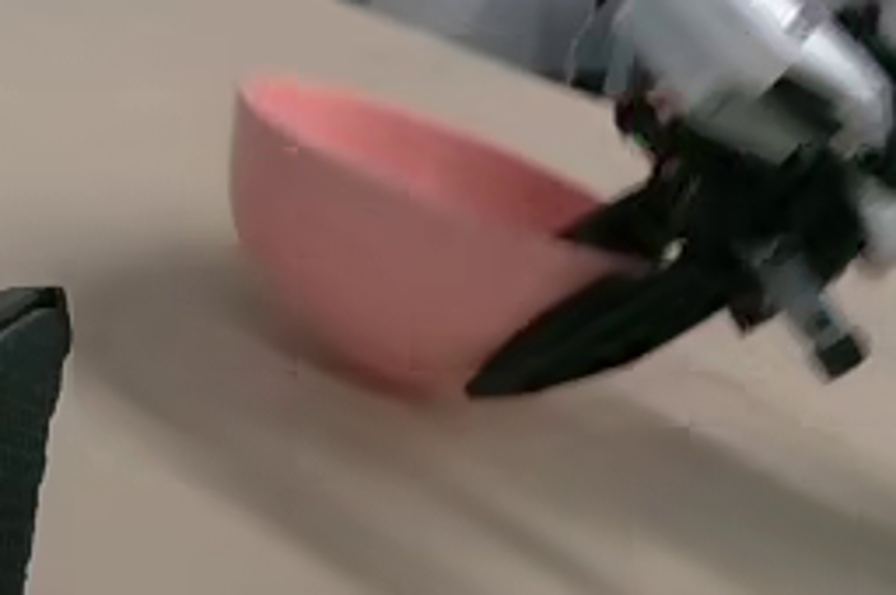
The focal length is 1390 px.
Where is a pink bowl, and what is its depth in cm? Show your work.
Pixel: (390, 229)
Edge pixels: (231, 176), (540, 309)
Apparent size = sqrt((540 - 231)^2 + (309 - 176)^2) = 336 px
Physical size ≈ 9.5 cm
Distance = focal length * physical size / apparent size = 1390 * 9.5 / 336 = 39.3 cm
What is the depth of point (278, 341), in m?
0.419
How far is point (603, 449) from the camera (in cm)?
40.9
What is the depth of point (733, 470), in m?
0.419
